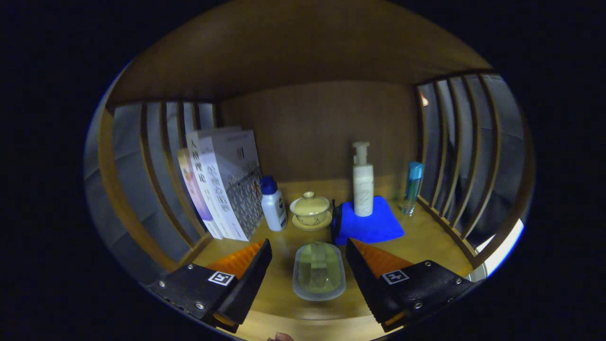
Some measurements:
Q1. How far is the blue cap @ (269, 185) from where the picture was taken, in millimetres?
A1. 287 millimetres

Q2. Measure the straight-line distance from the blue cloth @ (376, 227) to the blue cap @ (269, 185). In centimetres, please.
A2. 23.0 centimetres

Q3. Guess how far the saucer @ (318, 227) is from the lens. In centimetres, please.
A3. 30.4 centimetres

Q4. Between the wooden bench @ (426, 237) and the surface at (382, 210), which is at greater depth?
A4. The surface at (382, 210)

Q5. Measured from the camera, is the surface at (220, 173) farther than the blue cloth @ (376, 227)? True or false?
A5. False

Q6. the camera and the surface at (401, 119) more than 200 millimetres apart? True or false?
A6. True

